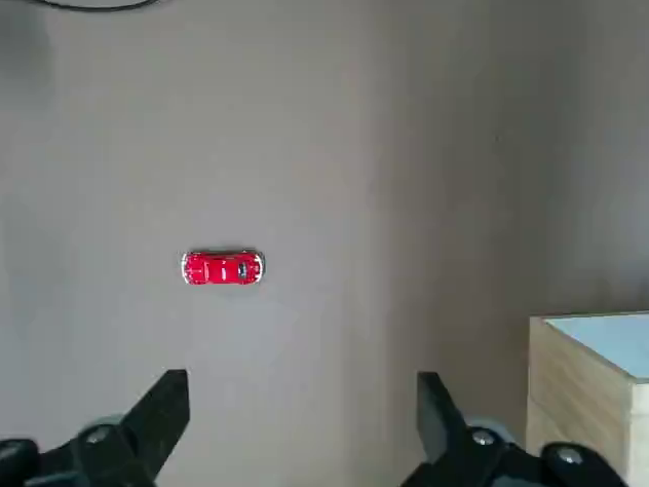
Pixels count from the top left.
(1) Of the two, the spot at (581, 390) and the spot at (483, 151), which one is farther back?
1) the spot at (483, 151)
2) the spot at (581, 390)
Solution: 1)
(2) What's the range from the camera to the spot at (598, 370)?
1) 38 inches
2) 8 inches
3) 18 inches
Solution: 3)
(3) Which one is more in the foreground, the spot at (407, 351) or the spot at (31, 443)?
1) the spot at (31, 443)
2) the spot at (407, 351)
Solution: 1)
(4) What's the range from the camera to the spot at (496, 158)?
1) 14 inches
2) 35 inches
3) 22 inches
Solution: 3)
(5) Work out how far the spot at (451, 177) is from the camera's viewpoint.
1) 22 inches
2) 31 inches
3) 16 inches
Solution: 1)
